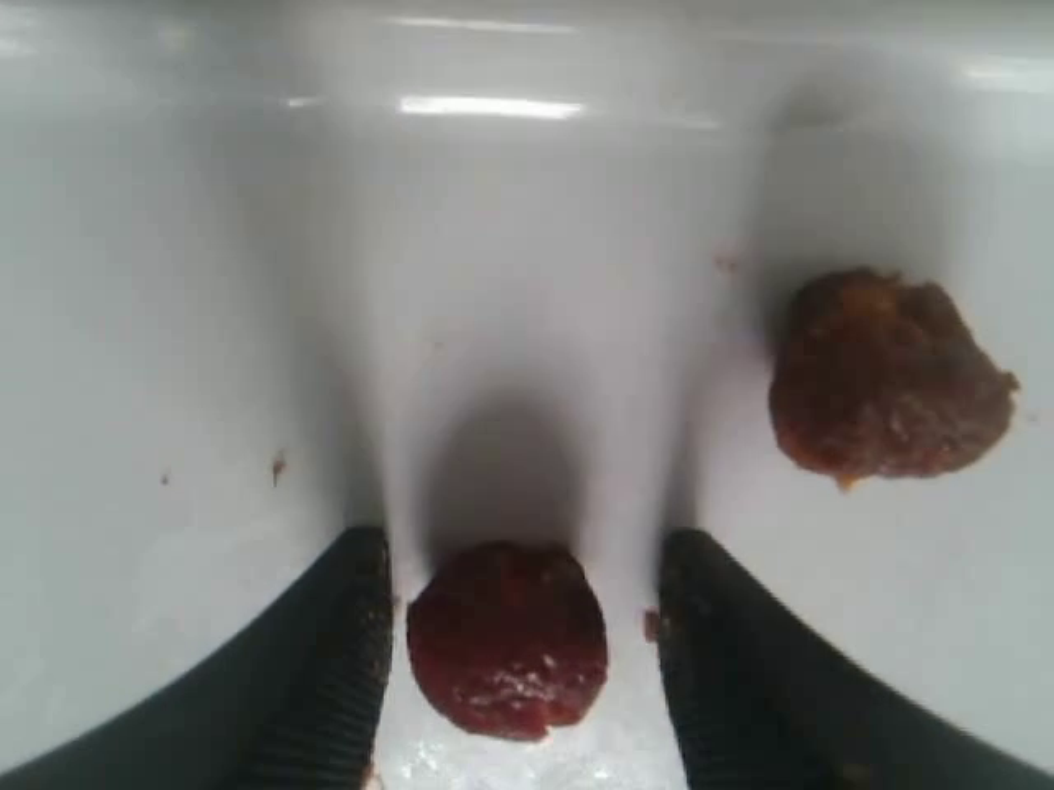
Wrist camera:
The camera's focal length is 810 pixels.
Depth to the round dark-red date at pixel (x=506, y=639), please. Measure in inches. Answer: Maybe 4.0 inches.
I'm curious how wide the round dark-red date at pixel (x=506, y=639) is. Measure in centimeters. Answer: About 2.6 centimeters.
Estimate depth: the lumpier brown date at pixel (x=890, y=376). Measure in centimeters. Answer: 9.6 centimeters, roughly.
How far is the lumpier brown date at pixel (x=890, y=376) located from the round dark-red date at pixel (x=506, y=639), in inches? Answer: Just about 2.2 inches.
